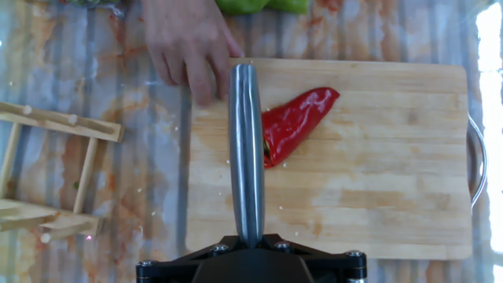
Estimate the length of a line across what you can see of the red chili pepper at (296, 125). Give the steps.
True size ~ 4.9 cm
Edges: (278, 106), (307, 136)
Size in the image = sqrt((307 - 278)**2 + (136 - 106)**2) = 42 px
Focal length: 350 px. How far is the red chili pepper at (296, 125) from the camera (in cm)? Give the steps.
Distance = focal length * true size / size in the image = 350 * 4.9 / 42 = 40.8 cm
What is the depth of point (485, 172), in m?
0.442
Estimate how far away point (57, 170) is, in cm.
43.7
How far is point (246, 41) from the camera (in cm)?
46.0
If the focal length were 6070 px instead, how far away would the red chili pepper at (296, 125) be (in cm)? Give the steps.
Distance = focal length * true size / size in the image = 6070 * 4.9 / 42 = 708.2 cm
